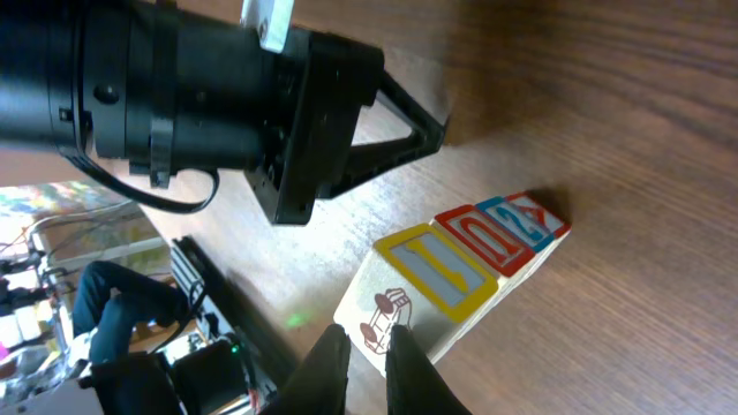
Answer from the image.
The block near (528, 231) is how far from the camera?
Around 155 mm
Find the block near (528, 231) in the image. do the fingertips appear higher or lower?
Lower
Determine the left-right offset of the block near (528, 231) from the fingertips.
Right 67 mm
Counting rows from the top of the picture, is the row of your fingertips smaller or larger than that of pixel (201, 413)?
Smaller
